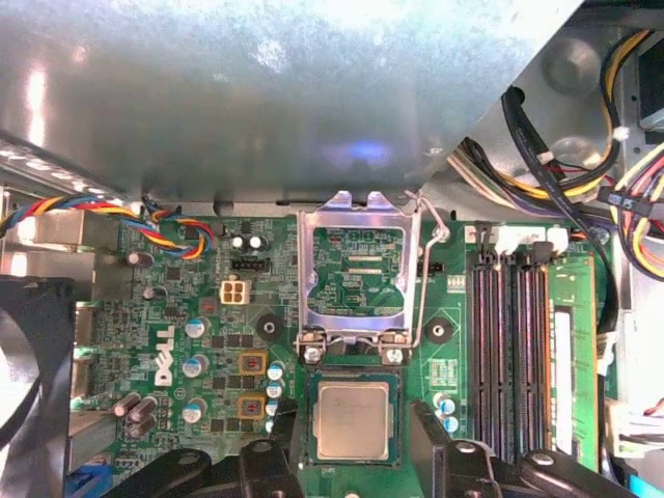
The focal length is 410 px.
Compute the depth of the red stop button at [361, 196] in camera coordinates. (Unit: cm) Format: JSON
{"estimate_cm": null}
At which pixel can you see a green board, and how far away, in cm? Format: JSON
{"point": [209, 343], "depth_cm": 18.3}
